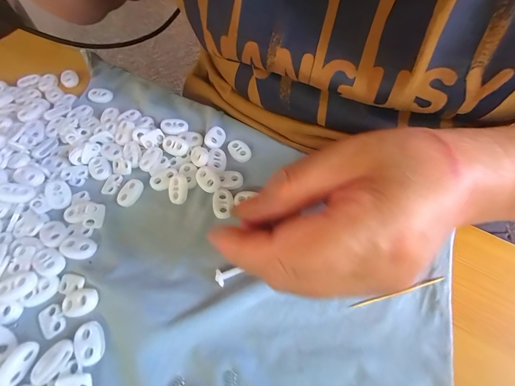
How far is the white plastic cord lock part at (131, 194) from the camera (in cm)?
18.3
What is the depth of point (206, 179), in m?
0.177
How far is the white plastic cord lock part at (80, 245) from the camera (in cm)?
16.3
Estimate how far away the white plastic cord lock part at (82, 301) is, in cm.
14.8
